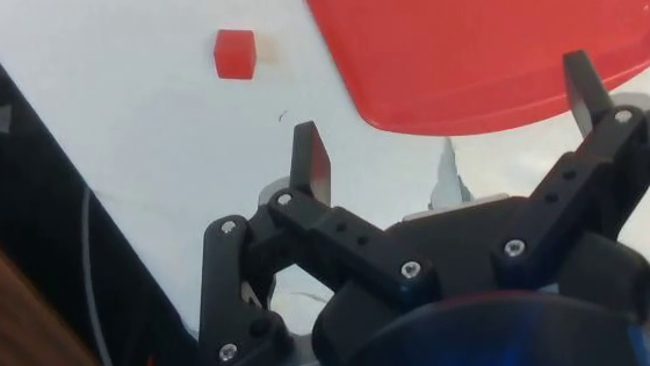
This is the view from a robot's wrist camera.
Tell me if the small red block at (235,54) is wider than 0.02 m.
Yep.
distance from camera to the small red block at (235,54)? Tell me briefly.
The small red block at (235,54) is at a depth of 56.8 cm.
